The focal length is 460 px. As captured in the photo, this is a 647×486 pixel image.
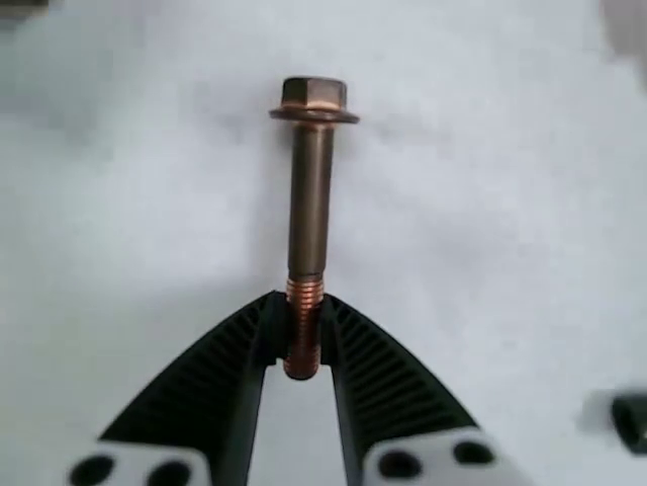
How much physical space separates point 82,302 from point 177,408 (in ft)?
0.24

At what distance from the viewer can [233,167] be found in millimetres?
125

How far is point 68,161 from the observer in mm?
124

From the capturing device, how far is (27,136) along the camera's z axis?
121 millimetres

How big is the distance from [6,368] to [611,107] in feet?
0.65

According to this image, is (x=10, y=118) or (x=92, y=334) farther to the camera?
(x=92, y=334)

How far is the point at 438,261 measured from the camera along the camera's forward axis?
13.6cm

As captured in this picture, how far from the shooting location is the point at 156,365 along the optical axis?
0.495ft

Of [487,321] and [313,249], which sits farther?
[487,321]

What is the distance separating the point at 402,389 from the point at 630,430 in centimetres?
11.0

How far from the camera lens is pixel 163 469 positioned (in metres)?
0.07

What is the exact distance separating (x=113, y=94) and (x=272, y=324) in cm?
7.2

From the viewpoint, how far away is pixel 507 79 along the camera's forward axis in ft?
0.38

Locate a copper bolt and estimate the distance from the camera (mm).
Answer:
(308, 193), 116 mm

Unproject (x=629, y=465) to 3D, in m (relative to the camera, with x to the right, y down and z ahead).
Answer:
(0.113, 0.082, 0.167)

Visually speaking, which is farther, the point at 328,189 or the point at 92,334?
the point at 92,334

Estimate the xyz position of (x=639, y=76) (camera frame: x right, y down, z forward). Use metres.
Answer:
(0.080, -0.042, 0.115)

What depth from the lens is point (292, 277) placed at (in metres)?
0.12
